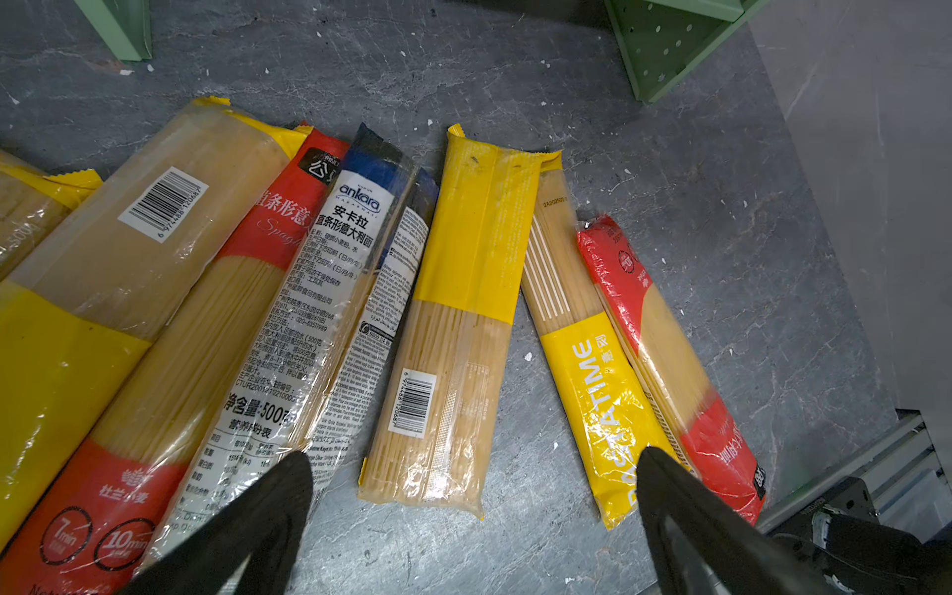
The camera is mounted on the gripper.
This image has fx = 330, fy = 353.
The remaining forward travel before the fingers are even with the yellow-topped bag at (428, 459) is 0.09 m.
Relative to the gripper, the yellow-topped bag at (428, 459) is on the left.
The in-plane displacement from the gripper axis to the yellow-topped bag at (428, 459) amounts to 0.03 m left and 0.11 m down.
